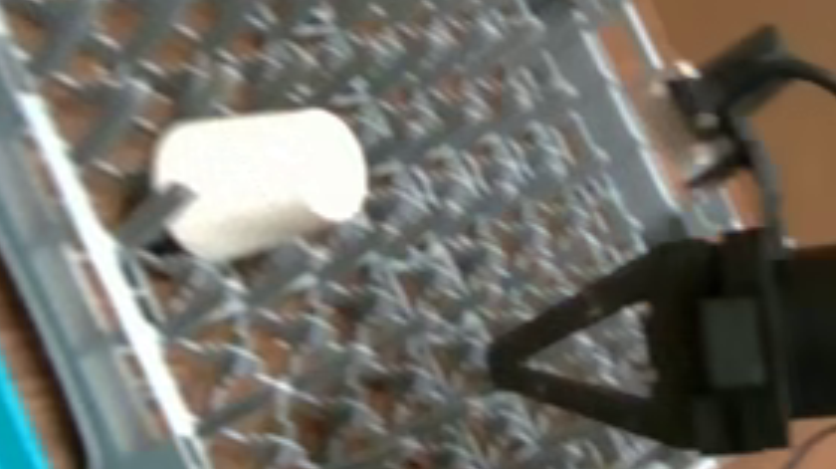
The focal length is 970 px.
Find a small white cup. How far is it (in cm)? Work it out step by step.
Position in the image: (267, 168)
Edges: (190, 193), (365, 173)
Size in the image = √((365 − 190)² + (193 − 173)²) = 176 px
True size ≈ 8.7 cm
Distance from the camera = focal length × true size ÷ size in the image = 970 × 8.7 ÷ 176 = 47.9 cm
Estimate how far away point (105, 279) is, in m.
0.405
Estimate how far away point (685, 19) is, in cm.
97.5
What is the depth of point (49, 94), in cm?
52.4
